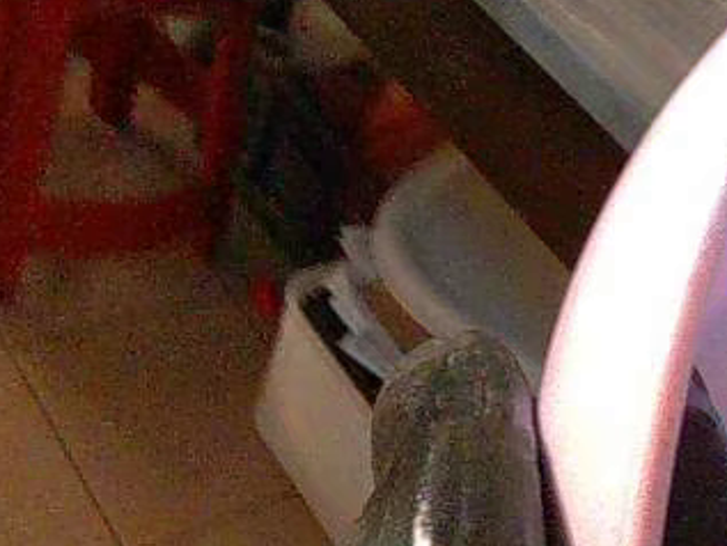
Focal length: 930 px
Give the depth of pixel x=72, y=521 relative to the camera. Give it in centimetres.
89.4cm.
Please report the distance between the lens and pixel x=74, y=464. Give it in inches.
36.8in.
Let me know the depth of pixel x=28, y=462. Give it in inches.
36.3in.
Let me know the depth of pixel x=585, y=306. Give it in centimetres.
7.9cm.
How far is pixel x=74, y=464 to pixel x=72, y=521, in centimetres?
6.3cm.
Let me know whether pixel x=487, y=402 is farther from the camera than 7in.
No.
